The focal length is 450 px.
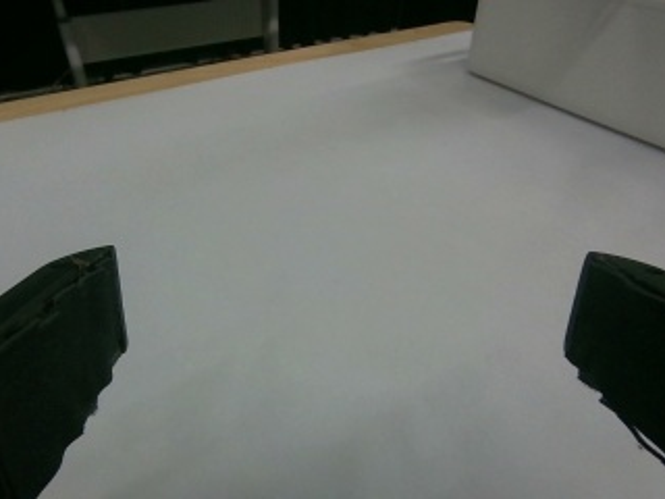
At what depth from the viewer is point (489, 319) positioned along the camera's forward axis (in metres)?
0.22

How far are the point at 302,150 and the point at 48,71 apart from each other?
1.76 meters

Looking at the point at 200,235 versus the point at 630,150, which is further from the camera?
the point at 630,150

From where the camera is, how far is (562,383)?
0.19 metres

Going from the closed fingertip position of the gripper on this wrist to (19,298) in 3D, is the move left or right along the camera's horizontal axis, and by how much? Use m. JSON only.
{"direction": "left", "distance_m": 0.049}

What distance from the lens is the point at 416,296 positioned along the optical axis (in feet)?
0.74

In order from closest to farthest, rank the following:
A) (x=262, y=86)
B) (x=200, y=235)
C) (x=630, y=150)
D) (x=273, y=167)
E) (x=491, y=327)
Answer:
(x=491, y=327) < (x=200, y=235) < (x=273, y=167) < (x=630, y=150) < (x=262, y=86)

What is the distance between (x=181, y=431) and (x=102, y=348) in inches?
4.04

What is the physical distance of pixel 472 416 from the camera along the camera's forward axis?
0.589 feet

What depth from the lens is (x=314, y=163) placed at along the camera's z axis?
1.040 feet

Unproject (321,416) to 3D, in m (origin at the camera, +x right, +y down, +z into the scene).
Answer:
(-0.005, 0.065, 0.174)

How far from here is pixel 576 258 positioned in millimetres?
256

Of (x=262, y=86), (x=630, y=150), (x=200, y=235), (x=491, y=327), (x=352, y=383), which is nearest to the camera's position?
(x=352, y=383)

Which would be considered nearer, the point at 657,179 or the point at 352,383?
the point at 352,383

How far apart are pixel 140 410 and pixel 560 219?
254mm

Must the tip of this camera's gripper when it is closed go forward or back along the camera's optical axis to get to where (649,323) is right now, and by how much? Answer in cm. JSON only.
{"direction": "back", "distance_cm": 4.0}

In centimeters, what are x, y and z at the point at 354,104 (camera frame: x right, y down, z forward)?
(1.8, -12.6, 39.6)

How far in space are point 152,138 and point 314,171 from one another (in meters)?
0.13

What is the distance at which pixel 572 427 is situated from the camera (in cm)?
18.0

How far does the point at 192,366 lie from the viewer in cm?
18.6

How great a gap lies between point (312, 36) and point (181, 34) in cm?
98.5

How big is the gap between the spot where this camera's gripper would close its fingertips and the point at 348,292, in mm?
112

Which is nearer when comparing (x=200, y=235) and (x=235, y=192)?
(x=200, y=235)

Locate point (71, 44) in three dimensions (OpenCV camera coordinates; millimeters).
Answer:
(-850, -667, 1409)

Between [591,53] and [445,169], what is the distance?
0.17 m

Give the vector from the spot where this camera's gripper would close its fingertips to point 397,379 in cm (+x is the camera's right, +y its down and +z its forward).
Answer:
(2.5, 4.6, 7.6)

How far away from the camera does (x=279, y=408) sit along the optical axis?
0.575 feet
